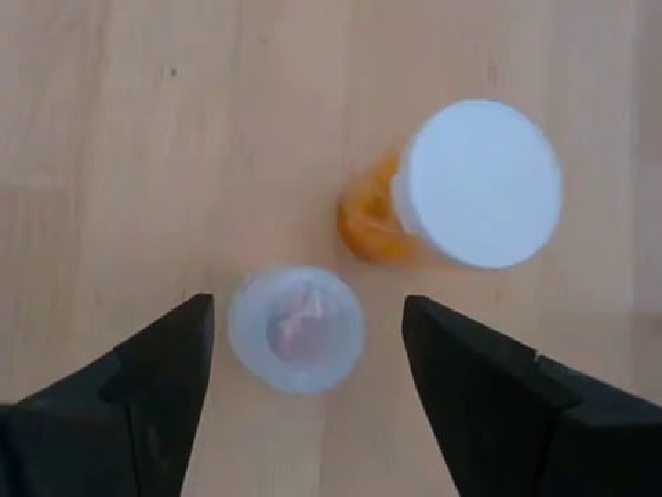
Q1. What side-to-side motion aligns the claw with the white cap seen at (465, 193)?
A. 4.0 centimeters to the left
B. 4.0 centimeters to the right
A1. B

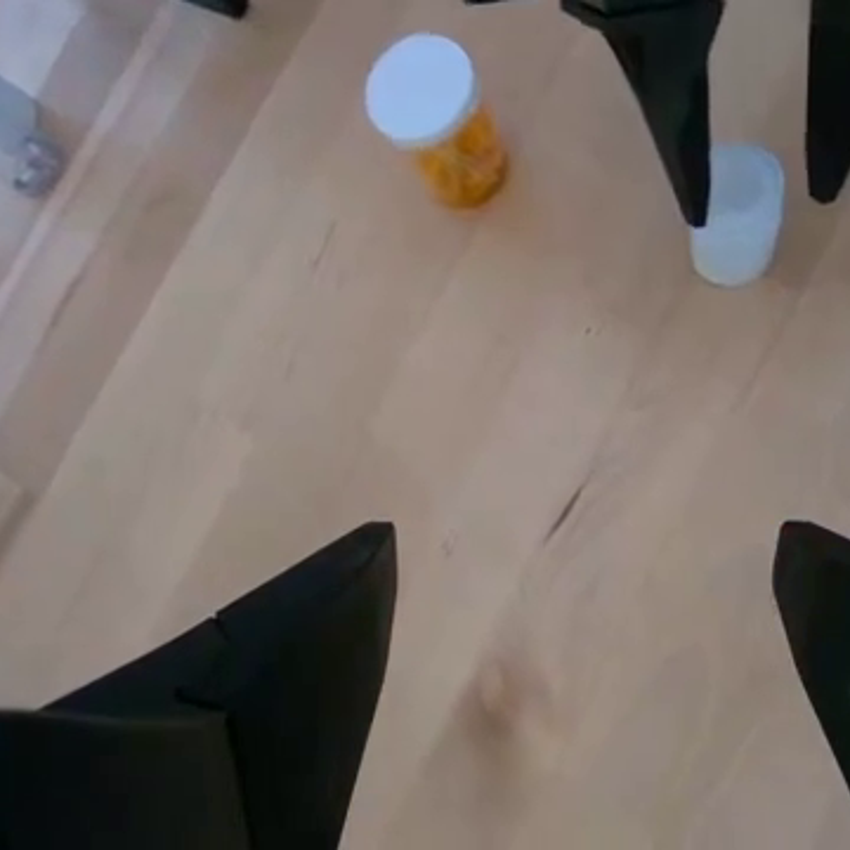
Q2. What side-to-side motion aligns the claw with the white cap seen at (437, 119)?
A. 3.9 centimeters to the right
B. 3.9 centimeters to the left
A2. B

